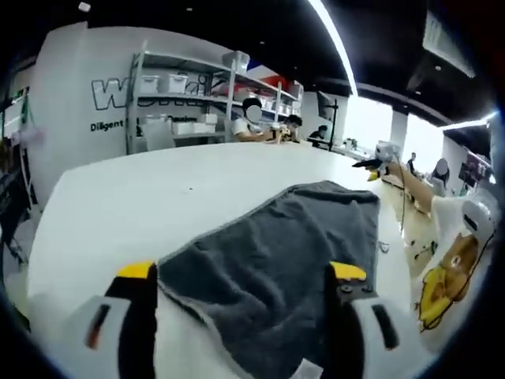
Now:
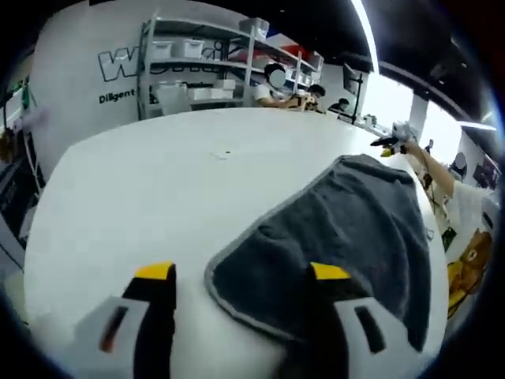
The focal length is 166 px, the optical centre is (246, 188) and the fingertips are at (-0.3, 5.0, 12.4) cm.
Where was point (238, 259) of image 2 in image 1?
[177, 261]
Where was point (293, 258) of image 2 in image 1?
[214, 263]
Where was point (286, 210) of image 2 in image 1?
[220, 231]
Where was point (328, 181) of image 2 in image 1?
[268, 209]
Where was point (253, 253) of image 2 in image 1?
[188, 259]
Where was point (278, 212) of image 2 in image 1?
[214, 233]
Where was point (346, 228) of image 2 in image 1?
[272, 246]
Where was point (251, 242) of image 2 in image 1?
[187, 251]
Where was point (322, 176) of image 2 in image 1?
[263, 205]
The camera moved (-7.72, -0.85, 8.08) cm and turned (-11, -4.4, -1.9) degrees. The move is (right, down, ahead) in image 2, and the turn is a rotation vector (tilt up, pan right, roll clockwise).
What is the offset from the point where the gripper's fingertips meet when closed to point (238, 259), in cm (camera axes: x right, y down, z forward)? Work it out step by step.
Match in image 1: (177, 261)
Lens distortion: too large to triangulate
Estimated depth: about 14.9 cm
Right of the camera: about -0.8 cm
Down from the camera: about 6.7 cm
Offset = (right, down, depth) - fingertips = (-0.8, 6.7, 14.9) - (-0.3, 5.0, 12.4) = (-0.5, 1.7, 2.5) cm
Between the fingers? no
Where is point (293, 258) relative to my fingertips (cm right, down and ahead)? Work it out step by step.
Match in image 1: (214, 263)
Lens distortion: too large to triangulate
Estimated depth: about 14.6 cm
Right of the camera: about 4.6 cm
Down from the camera: about 6.7 cm
Offset = (right, down, depth) - fingertips = (4.6, 6.7, 14.6) - (-0.3, 5.0, 12.4) = (4.9, 1.7, 2.2) cm
Between the fingers? no
